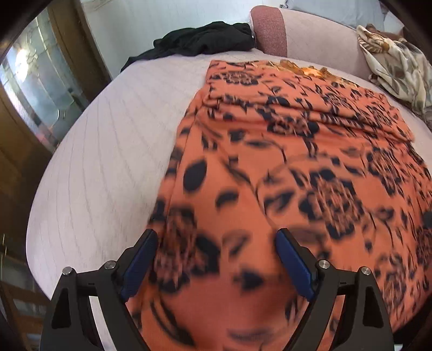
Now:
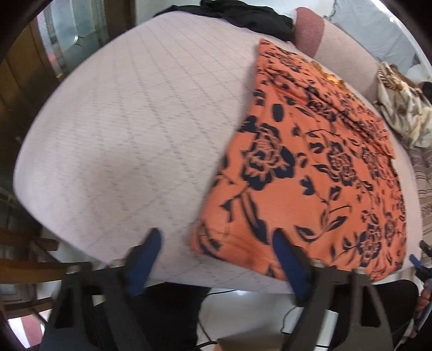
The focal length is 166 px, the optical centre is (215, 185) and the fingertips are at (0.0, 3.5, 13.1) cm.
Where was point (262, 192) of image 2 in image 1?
[178, 299]
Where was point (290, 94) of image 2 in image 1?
[239, 124]
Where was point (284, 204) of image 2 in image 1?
[208, 310]
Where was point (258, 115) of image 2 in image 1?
[166, 196]
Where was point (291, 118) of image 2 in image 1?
[231, 169]
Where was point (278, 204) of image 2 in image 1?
[200, 310]
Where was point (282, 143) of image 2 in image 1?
[198, 229]
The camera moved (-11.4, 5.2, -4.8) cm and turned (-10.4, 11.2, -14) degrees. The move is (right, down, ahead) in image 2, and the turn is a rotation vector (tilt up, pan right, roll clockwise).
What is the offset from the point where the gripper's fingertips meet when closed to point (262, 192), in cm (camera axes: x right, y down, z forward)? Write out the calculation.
Match in image 1: (178, 299)
Lens distortion: too large to triangulate
Estimated depth ≈ 13.9 cm
Right of the camera = (x - centre x) · depth / focal length = (262 - 215) · 13.9 / 166 = 3.9 cm
Down from the camera = (y - centre y) · depth / focal length = (192 - 185) · 13.9 / 166 = 0.6 cm
From the fingertips = (right, down, depth) - fingertips = (3.9, 0.6, 13.9) - (0.0, 3.5, 13.1) = (3.9, -2.9, 0.8) cm
Would closing now pinch that exact spot? no
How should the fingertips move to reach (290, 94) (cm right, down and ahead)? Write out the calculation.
Match in image 1: (239, 124)
Lens distortion: too large to triangulate
Estimated depth ≈ 21.4 cm
Right of the camera ≈ 11.8 cm
Down from the camera ≈ -14.3 cm
From the fingertips = (right, down, depth) - fingertips = (11.8, -14.3, 21.4) - (0.0, 3.5, 13.1) = (11.8, -17.8, 8.3) cm
Would closing now pinch that exact spot? no
